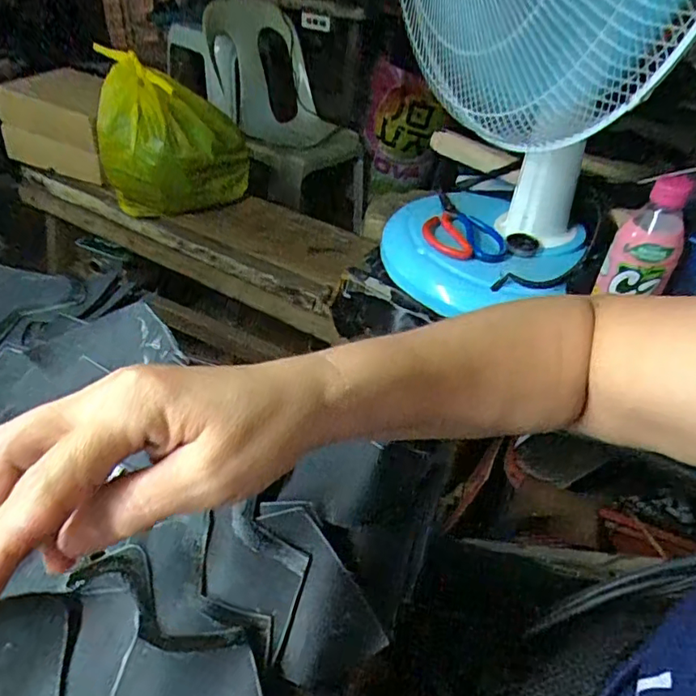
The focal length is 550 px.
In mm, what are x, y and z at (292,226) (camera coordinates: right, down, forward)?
(-113, -248, 1126)

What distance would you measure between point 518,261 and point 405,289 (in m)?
0.142

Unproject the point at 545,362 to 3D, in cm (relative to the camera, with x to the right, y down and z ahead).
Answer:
(11.0, 0.8, 30.7)

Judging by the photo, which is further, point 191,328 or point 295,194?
point 295,194

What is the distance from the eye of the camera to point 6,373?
14.58 inches

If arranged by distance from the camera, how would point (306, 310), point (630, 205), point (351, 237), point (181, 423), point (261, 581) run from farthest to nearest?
point (351, 237)
point (306, 310)
point (630, 205)
point (261, 581)
point (181, 423)

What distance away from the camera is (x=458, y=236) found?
69.3 cm

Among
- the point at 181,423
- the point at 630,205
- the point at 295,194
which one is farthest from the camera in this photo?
the point at 295,194

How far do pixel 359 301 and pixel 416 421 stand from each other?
17.98 inches

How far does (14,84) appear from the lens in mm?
1273

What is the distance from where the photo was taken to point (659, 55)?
16.31 inches

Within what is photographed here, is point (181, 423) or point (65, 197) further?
point (65, 197)

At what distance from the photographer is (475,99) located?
23.31 inches

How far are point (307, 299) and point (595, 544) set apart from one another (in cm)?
64.5

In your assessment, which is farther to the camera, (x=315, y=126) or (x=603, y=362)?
(x=315, y=126)

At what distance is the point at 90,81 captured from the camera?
123.2 cm

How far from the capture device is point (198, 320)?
1.417m

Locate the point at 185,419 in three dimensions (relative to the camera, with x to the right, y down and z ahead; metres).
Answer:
(-0.056, 0.025, 0.191)

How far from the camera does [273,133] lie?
239.6 centimetres

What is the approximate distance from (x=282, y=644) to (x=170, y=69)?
241.2cm

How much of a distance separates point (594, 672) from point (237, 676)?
193 millimetres

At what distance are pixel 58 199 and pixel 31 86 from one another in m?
0.257

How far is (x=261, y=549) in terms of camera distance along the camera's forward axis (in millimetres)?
300
